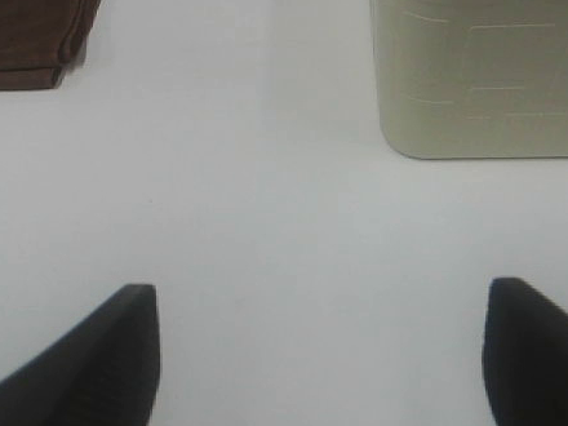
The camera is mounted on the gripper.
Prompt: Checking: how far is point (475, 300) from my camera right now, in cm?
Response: 39 centimetres from the camera.

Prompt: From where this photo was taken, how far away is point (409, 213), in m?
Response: Around 0.43 metres.

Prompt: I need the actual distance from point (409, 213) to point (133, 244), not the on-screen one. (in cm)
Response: I get 18 centimetres.

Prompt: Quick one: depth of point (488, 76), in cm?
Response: It's roughly 38 centimetres from the lens.

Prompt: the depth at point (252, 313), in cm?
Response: 40 centimetres from the camera.

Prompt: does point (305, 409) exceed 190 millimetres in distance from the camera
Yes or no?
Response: Yes

